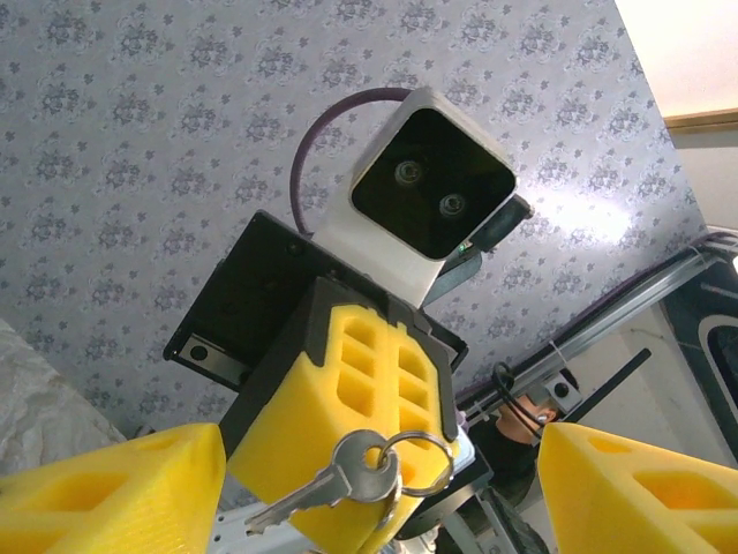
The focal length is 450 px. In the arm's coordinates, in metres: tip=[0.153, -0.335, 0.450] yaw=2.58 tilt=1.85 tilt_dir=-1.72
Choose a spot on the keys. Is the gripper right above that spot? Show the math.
Keys: at (353, 473)
Spot straight below the gripper: (375, 444)
Error right in the picture ≈ -0.004 m
Error up in the picture ≈ -0.020 m
Picture right, in the arm's axes = (cos(yaw), sin(yaw)) = (cos(2.58), sin(2.58)) = (-0.846, 0.533)
Picture up, in the arm's axes = (-sin(yaw), cos(yaw)) = (-0.533, -0.846)
Move = error right × picture right + error up × picture up = -0.004 × (-0.846, 0.533) + (-0.020) × (-0.533, -0.846) = (0.014, 0.015) m
Goal = tip + move = (0.153, -0.335) + (0.014, 0.015) = (0.167, -0.320) m
Distance to move = √(0.014² + 0.015²) = 0.021 m
Lined up (within 0.02 m)? 0.021 ≥ 0.02, so no
